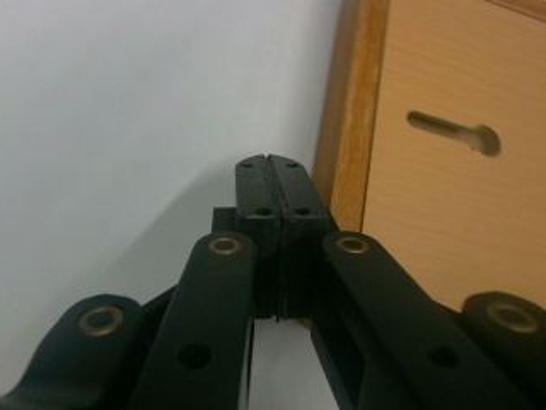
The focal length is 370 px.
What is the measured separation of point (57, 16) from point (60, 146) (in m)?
0.050

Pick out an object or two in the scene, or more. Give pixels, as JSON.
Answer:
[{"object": "board", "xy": [478, 187]}]

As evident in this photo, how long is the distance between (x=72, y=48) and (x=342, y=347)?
0.433ft

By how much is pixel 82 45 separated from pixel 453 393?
14.7 cm

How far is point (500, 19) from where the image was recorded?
176mm

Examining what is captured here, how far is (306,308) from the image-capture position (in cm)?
8.8

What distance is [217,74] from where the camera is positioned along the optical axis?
14.0 centimetres

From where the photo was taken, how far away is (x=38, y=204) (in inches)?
4.50

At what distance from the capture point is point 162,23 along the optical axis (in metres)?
0.138

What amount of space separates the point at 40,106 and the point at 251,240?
96mm

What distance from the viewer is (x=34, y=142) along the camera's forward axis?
118 mm

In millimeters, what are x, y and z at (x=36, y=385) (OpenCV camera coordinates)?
(-30, 23, 45)

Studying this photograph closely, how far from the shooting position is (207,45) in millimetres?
141

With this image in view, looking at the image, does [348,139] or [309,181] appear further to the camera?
[348,139]

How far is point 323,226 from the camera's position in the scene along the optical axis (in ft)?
0.271

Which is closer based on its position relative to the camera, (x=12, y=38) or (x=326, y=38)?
(x=12, y=38)

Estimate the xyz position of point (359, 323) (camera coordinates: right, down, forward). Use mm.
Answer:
(14, 19, 60)
